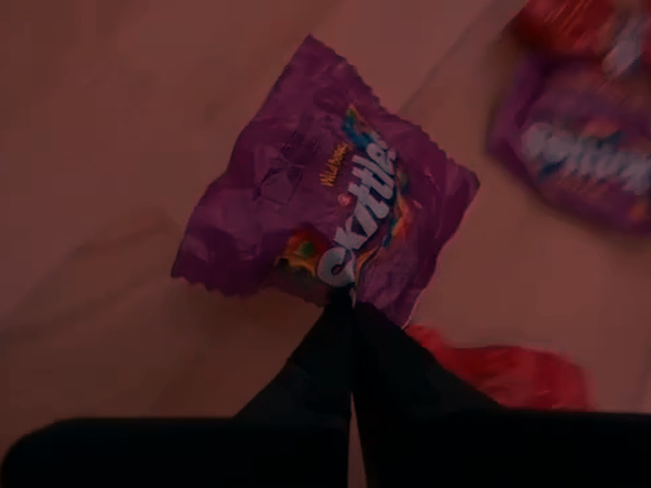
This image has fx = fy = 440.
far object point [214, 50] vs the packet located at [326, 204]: Point [214, 50]
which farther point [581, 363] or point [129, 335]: Point [581, 363]
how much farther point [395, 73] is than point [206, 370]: 5.6 cm
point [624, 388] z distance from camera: 16.7 cm
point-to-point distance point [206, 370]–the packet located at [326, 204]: 6.1 cm
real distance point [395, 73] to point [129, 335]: 13.8 cm
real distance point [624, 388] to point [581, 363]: 2.0 cm
